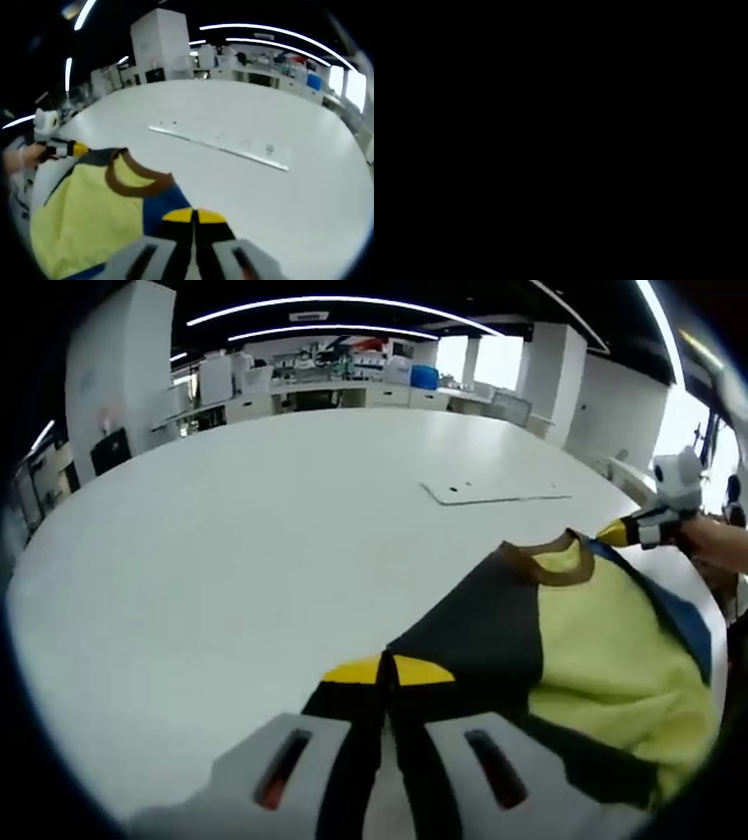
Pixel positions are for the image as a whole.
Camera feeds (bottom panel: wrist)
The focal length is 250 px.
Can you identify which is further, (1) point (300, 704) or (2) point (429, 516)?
(2) point (429, 516)

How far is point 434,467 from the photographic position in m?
0.344

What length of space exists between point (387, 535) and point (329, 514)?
0.214 ft

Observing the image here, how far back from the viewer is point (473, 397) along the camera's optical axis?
2.302 meters

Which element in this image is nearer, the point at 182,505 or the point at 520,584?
the point at 520,584

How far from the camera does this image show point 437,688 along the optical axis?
8.4cm

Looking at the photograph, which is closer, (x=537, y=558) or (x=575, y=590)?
(x=575, y=590)

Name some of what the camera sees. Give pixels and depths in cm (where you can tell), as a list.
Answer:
- yellow garment [596, 653]
- brown collar [550, 566]: 18.6 cm
- thin white sheet [490, 492]: 29.7 cm
- large round white table [234, 537]: 20.3 cm

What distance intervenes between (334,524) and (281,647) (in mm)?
126

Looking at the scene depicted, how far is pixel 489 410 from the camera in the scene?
2.138 m

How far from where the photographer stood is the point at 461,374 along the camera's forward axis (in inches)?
188.15

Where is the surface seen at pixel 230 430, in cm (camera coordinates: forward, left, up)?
(52.7, 42.9, 34.4)

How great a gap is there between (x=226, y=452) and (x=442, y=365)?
7.068 metres

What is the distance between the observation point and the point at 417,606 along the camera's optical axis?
16.2 centimetres

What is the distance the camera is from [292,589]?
165 millimetres

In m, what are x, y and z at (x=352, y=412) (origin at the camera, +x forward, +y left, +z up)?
(0.640, 0.094, 0.420)

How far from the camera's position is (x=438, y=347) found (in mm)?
4820

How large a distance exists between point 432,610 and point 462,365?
6.824 m
